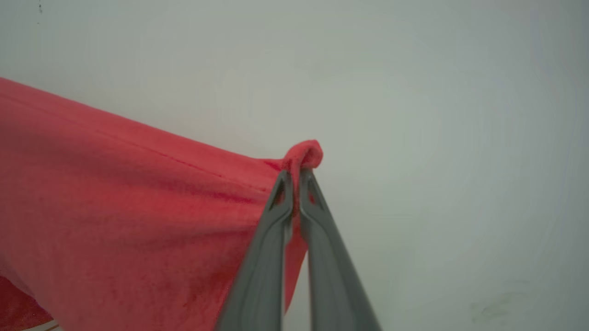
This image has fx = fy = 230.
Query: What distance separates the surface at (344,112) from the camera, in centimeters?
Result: 27.9 centimeters
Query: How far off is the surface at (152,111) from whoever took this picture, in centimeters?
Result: 30.7 centimeters
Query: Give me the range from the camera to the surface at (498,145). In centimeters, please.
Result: 28.2 centimeters
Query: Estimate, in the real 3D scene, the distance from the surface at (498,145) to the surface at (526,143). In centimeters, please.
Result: 3.8 centimeters
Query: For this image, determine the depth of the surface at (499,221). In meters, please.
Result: 0.307 meters
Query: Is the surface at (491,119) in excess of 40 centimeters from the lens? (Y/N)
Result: N
